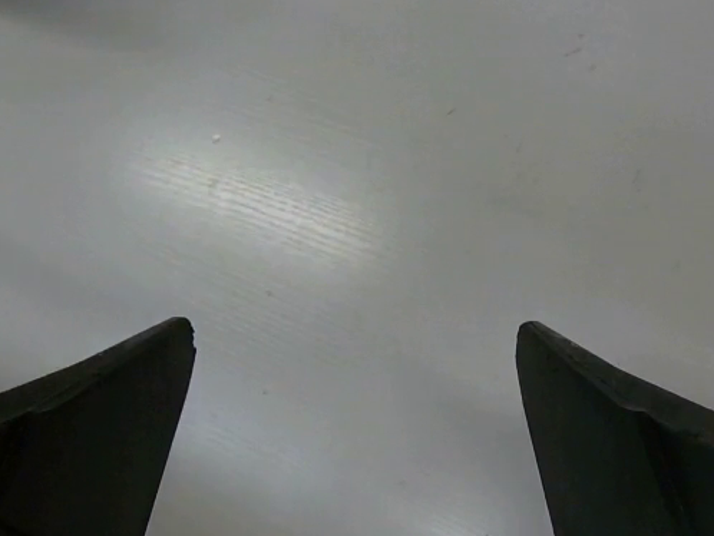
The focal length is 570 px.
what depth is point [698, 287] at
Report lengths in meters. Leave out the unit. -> 0.312
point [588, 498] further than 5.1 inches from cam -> No.
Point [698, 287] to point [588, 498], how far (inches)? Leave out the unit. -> 10.5
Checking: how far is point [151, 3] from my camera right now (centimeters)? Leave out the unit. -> 38.5
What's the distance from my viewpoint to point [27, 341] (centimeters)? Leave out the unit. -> 38.6
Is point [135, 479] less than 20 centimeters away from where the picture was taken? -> Yes.
